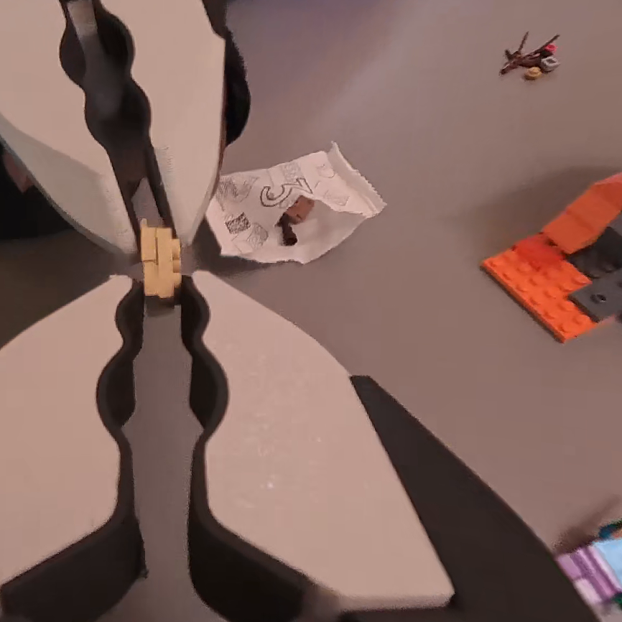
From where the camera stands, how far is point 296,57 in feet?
1.268

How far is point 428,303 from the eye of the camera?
28.1cm

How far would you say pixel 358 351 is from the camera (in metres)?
0.260

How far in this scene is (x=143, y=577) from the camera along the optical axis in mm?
189

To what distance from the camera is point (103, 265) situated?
0.874ft

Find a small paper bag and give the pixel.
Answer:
(294, 212)

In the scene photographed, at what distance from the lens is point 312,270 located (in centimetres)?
28.2

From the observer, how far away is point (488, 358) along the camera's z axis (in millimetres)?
269
